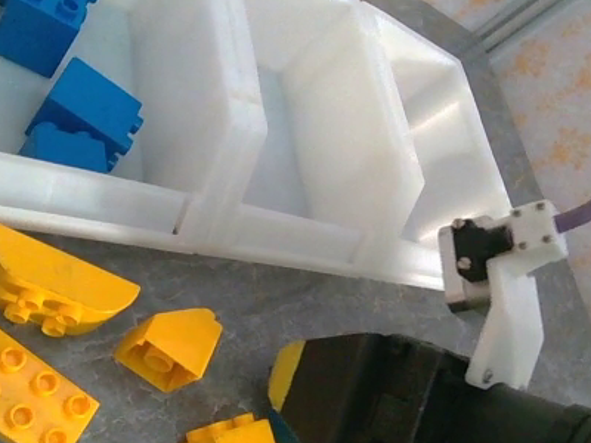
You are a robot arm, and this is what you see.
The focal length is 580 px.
<question>Tell me which of the spot at (206, 321) and the spot at (296, 232) is more distant from the lens.</question>
<answer>the spot at (296, 232)</answer>
<question>Okay, the spot at (214, 56) versus the spot at (350, 229): which one's closer to the camera?</question>
<answer>Going with the spot at (214, 56).</answer>
<question>Give me the difference in range between the spot at (315, 84) and the spot at (401, 161), the first being farther.</question>
<answer>About 6.8 cm further away.</answer>
<question>If I'm looking through this camera, how far away is the spot at (279, 242)?</question>
<answer>It's 30.7 cm away.</answer>
